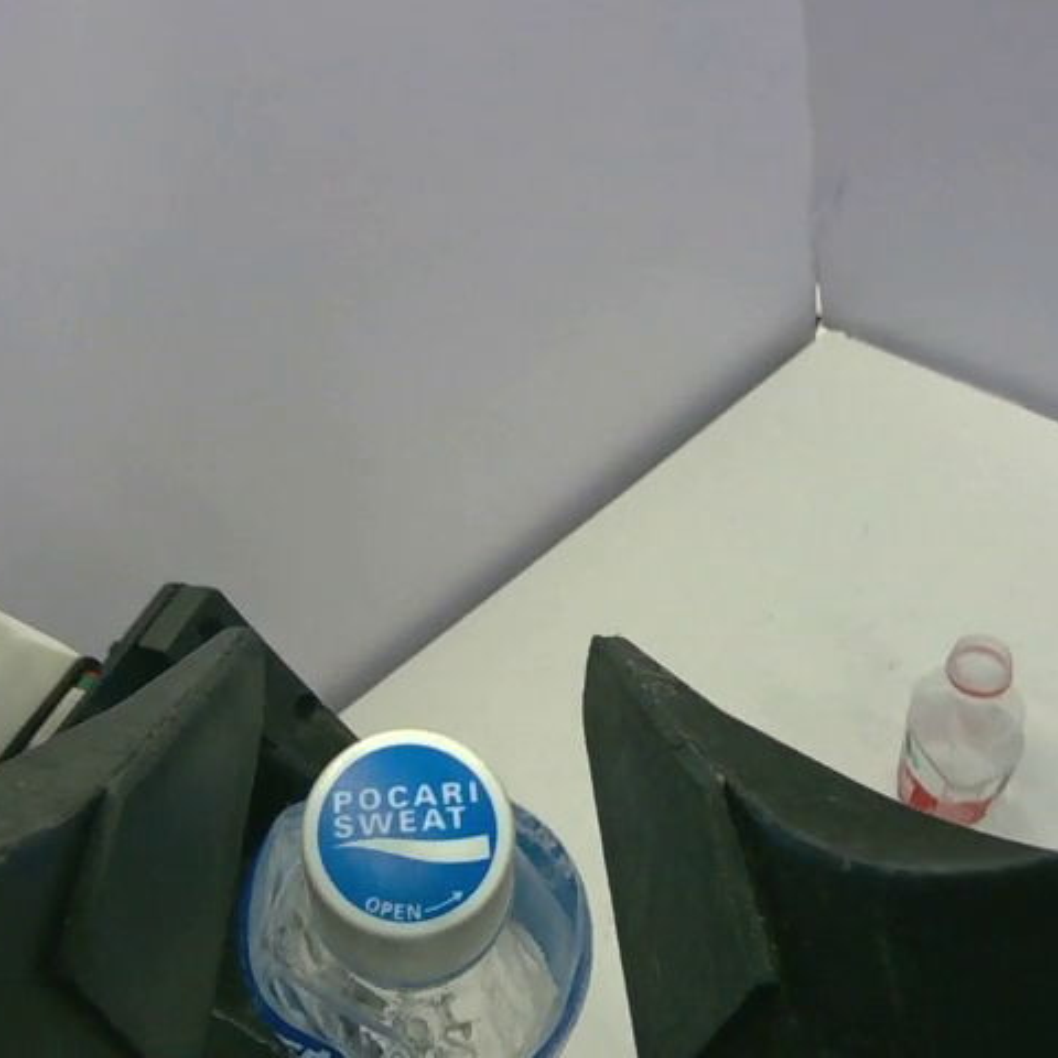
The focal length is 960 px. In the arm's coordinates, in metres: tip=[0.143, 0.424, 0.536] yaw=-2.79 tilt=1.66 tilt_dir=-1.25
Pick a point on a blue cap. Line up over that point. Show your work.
Blue cap: pixel (408, 827)
Spot straight below the gripper: below the image
Error right in the image ≈ -0.005 m
Error up in the image ≈ -0.025 m, after correcting for the viewing angle (in raw pixels, the point is above the landing spot)
Image right, in the arm's axes = (cos(yaw), sin(yaw)) = (cos(-2.79), sin(-2.79)) = (-0.939, -0.344)
Image up, in the arm's axes = (-sin(yaw), cos(yaw)) = (0.344, -0.939)
Move = error right · image right + error up · image up = -0.005 · (-0.939, -0.344) + (-0.025) · (0.344, -0.939) = (-0.004, 0.025) m
New position = tip + move = (0.143, 0.424) + (-0.004, 0.025) = (0.139, 0.449) m
Distance to move = √((-0.004)² + 0.025²) = 0.025 m
Already lined up (within 0.02 m)? 0.025 ≥ 0.02, so no
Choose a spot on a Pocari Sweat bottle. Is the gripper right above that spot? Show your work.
Pocari Sweat bottle: pixel (415, 926)
Spot straight below the gripper: below the image
Error right in the image ≈ -0.006 m
Error up in the image ≈ -0.036 m, after correcting for the viewing angle (in raw pixels, the point is above the landing spot)
Image right, in the arm's axes = (cos(yaw), sin(yaw)) = (cos(-2.79), sin(-2.79)) = (-0.939, -0.344)
Image up, in the arm's axes = (-sin(yaw), cos(yaw)) = (0.344, -0.939)
Move = error right · image right + error up · image up = -0.006 · (-0.939, -0.344) + (-0.036) · (0.344, -0.939) = (-0.007, 0.036) m
New position = tip + move = (0.143, 0.424) + (-0.007, 0.036) = (0.136, 0.460) m
Distance to move = √((-0.007)² + 0.036²) = 0.037 m
Lined up (within 0.02 m)? 0.037 ≥ 0.02, so no
